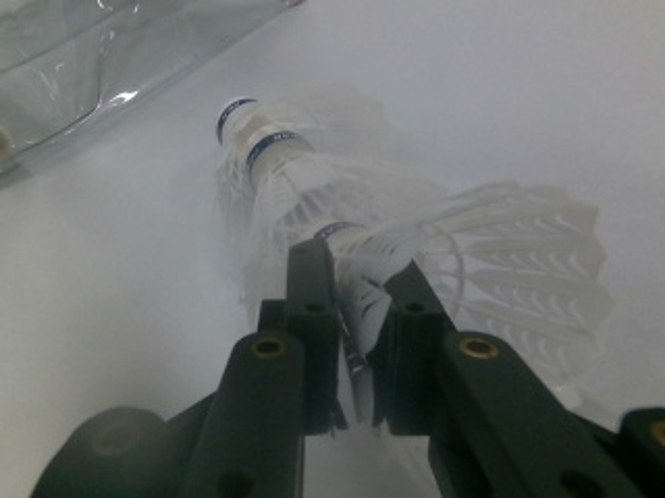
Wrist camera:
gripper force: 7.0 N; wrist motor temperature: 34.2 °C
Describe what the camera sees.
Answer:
A dark gripper reaches in from the bottom of the view over some white shuttlecocks lying on a pale surface. A clear, shiny plastic item sits in the top left corner. The image is a little hazy.
Compute the depth of the shuttlecocks at pixel 354,198 in camera coordinates.
Answer:
It's roughly 12.0 cm from the lens.
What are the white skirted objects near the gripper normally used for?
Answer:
They are hit back and forth over a net with rackets in badminton.
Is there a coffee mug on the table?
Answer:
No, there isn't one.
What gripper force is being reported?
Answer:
The reported gripper force is 7.0 N.
Of pixel 316,32 and pixel 537,146, which is a longer way from the camera?
Answer:
Farther: pixel 316,32
